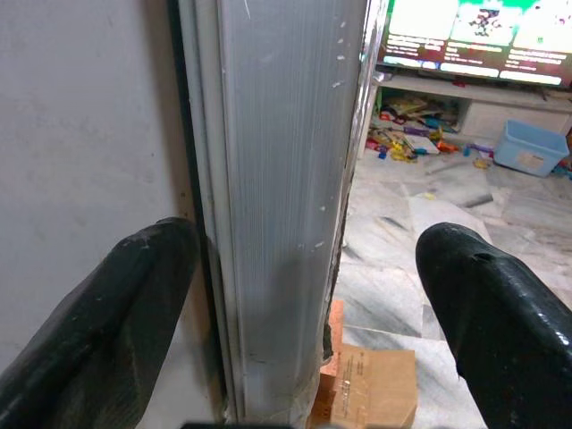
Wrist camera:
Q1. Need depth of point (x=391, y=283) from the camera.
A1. About 1.153 m

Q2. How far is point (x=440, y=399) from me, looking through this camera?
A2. About 0.909 m

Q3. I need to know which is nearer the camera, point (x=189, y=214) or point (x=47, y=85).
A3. Point (x=47, y=85)

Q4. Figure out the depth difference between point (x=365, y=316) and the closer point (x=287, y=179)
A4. About 0.964 m

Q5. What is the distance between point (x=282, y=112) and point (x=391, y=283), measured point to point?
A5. About 1.146 m

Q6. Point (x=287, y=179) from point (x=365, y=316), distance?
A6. About 1.036 m

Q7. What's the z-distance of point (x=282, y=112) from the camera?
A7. About 0.083 m

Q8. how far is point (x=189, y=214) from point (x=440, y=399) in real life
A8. About 1.016 m

